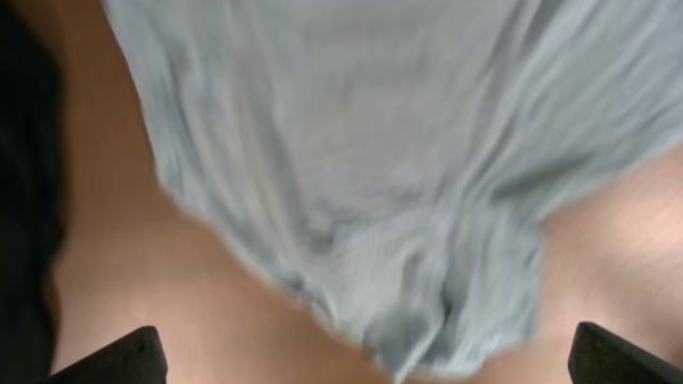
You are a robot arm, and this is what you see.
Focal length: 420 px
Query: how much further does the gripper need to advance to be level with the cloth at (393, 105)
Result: 22.6 centimetres in the pointing direction.
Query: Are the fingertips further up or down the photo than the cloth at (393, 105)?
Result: The fingertips are further down in the photo.
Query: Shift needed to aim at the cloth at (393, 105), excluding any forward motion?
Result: Slide 1.6 centimetres to the right and 0.0 centimetres up.
